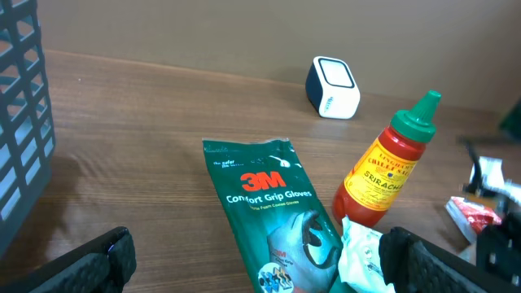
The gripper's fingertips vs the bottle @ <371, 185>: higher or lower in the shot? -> Lower
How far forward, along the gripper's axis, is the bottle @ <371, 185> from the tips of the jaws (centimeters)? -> 17.2 cm
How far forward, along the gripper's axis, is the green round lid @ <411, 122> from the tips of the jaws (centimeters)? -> 16.8 cm
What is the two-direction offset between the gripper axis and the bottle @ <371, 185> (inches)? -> Right by 4.8 in and down by 3.7 in
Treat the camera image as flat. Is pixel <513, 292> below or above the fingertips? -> Below
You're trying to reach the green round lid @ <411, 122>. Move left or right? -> Right
